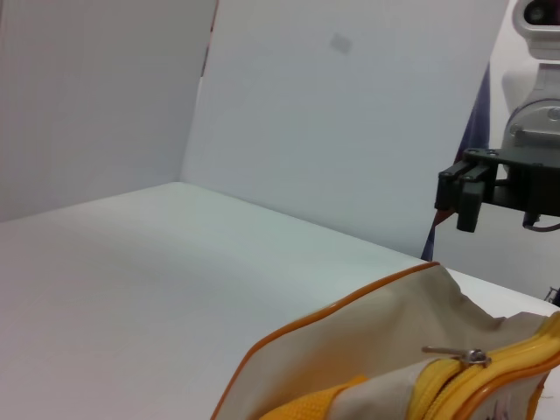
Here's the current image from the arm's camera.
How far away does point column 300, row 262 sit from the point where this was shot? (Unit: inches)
Around 25.4 in.
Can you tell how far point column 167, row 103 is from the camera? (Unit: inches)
About 30.5 in from the camera.
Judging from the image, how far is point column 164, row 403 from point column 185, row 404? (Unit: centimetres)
Roughly 1.4 cm in a straight line.
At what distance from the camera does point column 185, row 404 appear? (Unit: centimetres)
It's about 34.0 cm away.
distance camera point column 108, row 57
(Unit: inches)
Its depth is about 24.2 in.
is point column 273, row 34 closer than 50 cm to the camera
Nope
